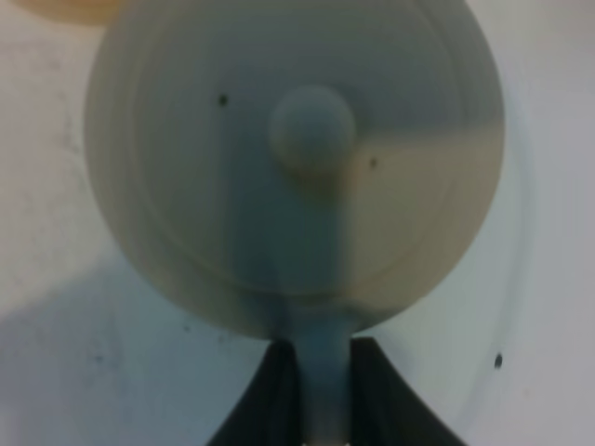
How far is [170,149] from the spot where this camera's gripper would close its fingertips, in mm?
79

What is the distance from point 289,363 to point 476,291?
7.97 inches

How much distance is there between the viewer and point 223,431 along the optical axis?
84mm

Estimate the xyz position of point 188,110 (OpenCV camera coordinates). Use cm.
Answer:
(-3.2, -3.3, 16.3)

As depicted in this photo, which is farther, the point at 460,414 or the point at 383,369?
the point at 460,414

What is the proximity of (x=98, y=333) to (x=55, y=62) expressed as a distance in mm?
84

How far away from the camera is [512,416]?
0.328 m

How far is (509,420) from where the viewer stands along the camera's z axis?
1.070ft

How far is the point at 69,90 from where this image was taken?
0.551 ft

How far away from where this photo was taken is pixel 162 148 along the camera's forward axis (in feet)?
0.541

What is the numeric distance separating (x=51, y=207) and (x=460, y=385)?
216 mm

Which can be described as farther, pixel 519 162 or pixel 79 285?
pixel 519 162

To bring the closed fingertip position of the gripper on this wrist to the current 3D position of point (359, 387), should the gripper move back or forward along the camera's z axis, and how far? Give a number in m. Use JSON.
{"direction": "back", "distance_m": 0.024}

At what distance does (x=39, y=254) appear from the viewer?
0.561 feet

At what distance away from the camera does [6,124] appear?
162mm

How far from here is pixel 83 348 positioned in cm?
18.2

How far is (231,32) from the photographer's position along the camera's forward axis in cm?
16.1

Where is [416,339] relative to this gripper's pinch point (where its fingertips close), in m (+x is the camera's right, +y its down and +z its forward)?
(0.052, 0.024, 0.146)

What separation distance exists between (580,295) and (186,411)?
250 mm

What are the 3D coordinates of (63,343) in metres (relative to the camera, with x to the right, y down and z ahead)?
(-0.074, 0.037, 0.178)

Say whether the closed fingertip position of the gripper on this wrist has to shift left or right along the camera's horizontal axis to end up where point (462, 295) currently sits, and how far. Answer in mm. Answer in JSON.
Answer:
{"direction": "right", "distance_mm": 77}

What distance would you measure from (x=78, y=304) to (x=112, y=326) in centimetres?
1.3

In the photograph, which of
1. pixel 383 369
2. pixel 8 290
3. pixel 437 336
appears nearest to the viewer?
pixel 383 369

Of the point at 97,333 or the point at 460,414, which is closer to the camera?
the point at 97,333

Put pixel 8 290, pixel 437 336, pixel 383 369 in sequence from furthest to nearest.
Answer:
pixel 437 336, pixel 8 290, pixel 383 369

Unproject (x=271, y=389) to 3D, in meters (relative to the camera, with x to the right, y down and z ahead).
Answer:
(-0.005, 0.027, 0.094)

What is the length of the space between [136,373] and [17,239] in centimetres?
5.9
